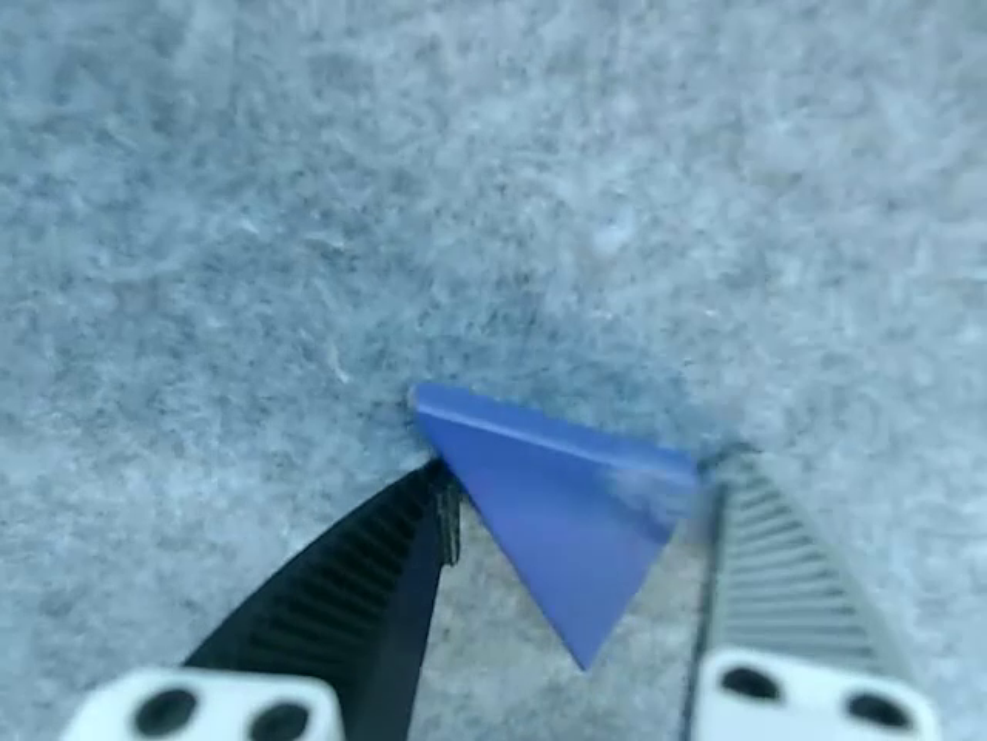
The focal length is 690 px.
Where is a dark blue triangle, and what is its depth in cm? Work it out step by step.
Location: (563, 516)
Opposite edges: (491, 533), (632, 439)
Size in the image = sqrt((632 - 491)^2 + (533 - 439)^2) = 169 px
Actual size: about 2.8 cm
Depth = focal length * actual size / size in the image = 690 * 2.8 / 169 = 11.4 cm
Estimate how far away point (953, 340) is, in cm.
10.8
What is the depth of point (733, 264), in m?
0.103
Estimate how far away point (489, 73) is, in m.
0.091
